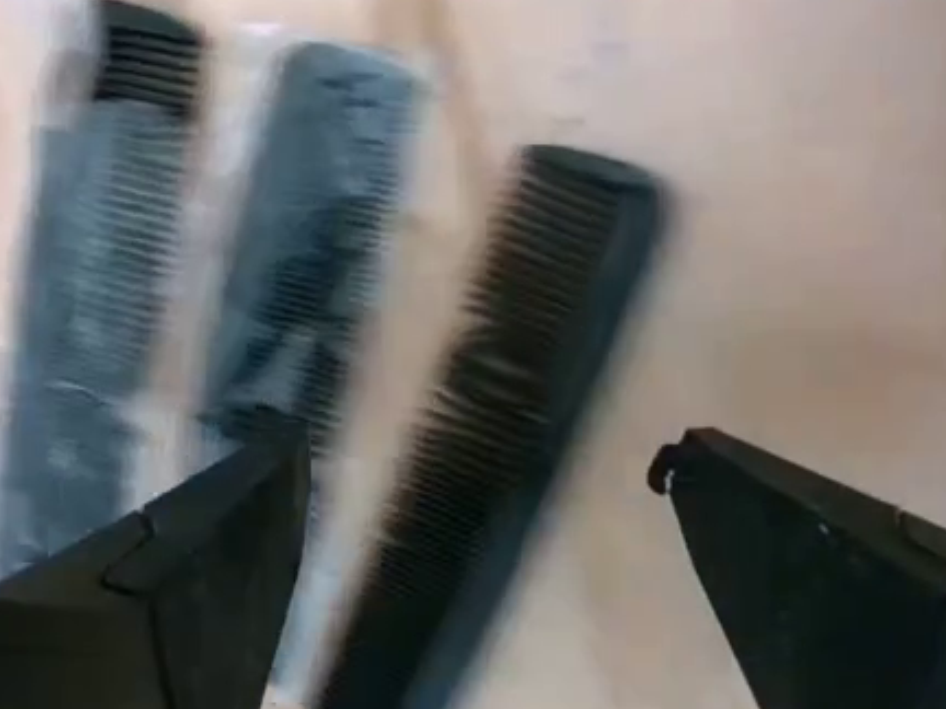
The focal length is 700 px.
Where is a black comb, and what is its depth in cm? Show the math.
Position in the image: (574, 235)
Opposite edges: (423, 420), (554, 475)
Size in the image = √((554 - 423)² + (475 - 420)²) = 142 px
Real size ≈ 3.1 cm
Depth = focal length × real size / size in the image = 700 × 3.1 / 142 = 15.3 cm
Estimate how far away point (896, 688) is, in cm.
6.1
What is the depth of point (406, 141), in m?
0.149
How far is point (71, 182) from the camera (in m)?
0.174
